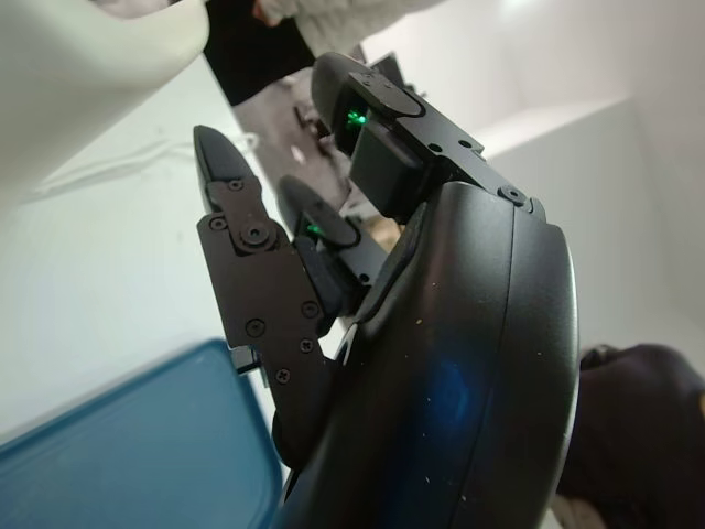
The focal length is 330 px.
### whether pixel x=71, y=79 is farther from the viewer than pixel x=41, y=441
no

### Is the separation between pixel x=609, y=320 and the camera under 1000 millimeters?
no

### Compute the depth of pixel x=123, y=482 in camera coordinates. (in millimeters)
The depth is 207 millimeters.

### Give me the depth of pixel x=497, y=248. (in millimeters)
The depth is 69 millimeters.

### Could you tell me how far apart pixel x=540, y=31 and pixel x=71, y=79 really are, in millimeters?
That's roughly 3299 millimeters.

